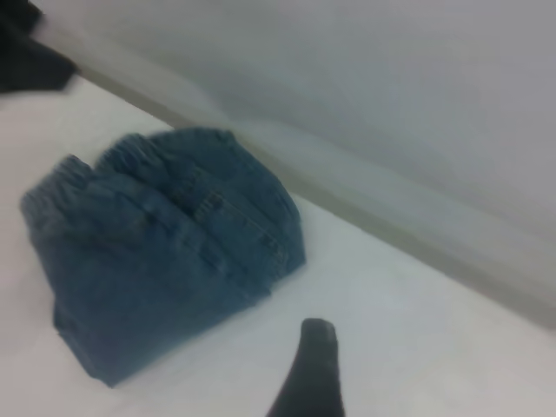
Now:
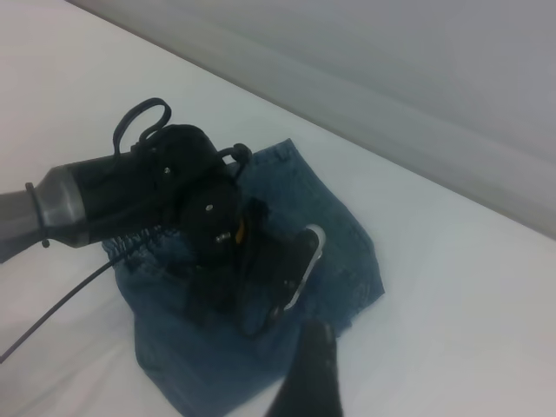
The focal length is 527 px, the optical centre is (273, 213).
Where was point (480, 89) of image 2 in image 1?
[473, 164]
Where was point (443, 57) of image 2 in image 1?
[428, 129]
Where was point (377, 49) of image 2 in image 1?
[355, 115]
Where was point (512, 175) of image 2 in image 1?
[517, 255]
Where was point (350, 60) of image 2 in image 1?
[328, 124]
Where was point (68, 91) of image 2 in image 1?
[31, 153]
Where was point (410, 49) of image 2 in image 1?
[390, 118]
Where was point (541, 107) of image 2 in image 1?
[544, 188]
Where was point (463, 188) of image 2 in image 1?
[461, 267]
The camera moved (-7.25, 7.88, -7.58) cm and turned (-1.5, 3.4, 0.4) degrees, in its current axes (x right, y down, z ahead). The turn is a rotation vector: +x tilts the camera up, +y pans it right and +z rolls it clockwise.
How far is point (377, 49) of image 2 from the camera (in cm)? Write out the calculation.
In image 1: (355, 115)
Lens distortion: small
Corrected for the turn = (355, 115) rotated by (1.5, -3.4, -0.4) degrees = (323, 101)
Disparity in x = 323 - 377 = -54 px
Pixels from centre = 323 - 273 = 50 px
Depth = (focal length * move right - pixels from centre * move ahead) / disparity = (527 * (-7.25) - 50 * (-7.58)) / (-54) = (-3820.75 - (-379)) / (-54) = -3441.75 / (-54) = 63.7 cm
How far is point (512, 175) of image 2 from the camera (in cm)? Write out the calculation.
In image 1: (517, 255)
Lens distortion: small
Corrected for the turn = (517, 255) rotated by (1.5, -3.4, -0.4) degrees = (480, 239)
Disparity in y = 239 - 175 = 64 px
Pixels from centre = 239 - 213 = 26 px
Depth = (focal length * move down - pixels from centre * move ahead) / disparity = (527 * 7.88 - 26 * (-7.58)) / 64 = (4152.76 - (-197.08)) / 64 = 4349.84 / 64 = 68.0 cm
